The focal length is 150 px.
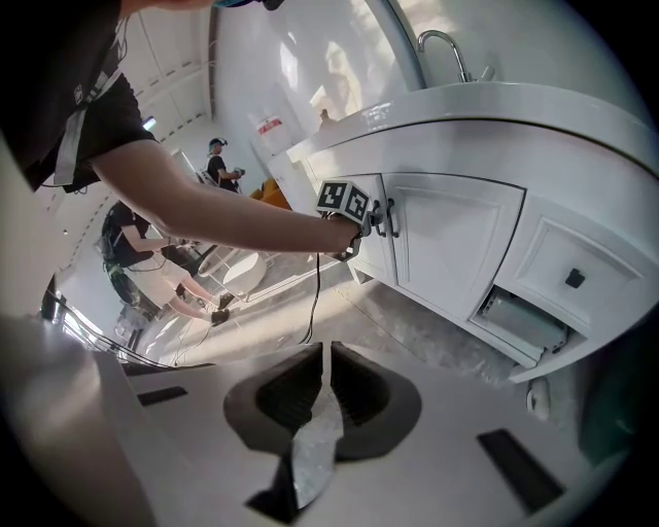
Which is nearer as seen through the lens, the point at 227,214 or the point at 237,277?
the point at 227,214

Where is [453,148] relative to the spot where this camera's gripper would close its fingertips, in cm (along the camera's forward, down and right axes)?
(7.0, -24.4, 21.1)

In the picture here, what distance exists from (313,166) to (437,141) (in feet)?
1.389

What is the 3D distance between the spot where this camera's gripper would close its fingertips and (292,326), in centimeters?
93.3

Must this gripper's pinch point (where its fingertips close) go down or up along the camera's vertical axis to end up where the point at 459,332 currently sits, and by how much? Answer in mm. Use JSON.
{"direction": "down", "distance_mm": 251}

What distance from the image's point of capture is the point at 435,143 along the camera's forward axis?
19.5 cm

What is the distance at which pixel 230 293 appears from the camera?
1.481 m

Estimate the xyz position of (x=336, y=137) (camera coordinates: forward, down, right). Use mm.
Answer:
(310, -306, 19)

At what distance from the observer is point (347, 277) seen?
105.3 cm

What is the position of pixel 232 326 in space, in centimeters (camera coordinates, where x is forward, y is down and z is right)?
(116.7, 53.0, -82.8)

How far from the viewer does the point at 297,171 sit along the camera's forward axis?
4.023ft

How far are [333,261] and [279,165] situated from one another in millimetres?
944

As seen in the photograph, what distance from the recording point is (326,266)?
122.2 cm

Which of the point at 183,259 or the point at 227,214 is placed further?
the point at 183,259

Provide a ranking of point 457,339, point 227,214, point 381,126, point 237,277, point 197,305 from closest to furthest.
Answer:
point 227,214 → point 381,126 → point 457,339 → point 237,277 → point 197,305

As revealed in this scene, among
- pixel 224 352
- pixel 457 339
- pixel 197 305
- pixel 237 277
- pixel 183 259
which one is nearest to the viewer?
pixel 457 339

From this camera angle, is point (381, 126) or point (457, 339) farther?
point (457, 339)

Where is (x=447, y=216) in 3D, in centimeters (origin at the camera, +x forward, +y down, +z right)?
(27.3, -10.3, 25.1)

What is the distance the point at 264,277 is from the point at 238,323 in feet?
1.668

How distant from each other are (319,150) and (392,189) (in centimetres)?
23.4

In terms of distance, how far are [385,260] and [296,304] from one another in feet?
2.387

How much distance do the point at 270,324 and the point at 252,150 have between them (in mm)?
2933

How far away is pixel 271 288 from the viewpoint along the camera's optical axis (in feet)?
4.318

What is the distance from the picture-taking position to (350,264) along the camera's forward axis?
87.9 centimetres

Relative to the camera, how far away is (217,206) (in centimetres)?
17.8

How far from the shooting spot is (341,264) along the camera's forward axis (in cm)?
117.8

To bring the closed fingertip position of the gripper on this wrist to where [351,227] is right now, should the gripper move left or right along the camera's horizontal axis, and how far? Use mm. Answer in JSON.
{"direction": "right", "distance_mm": 53}
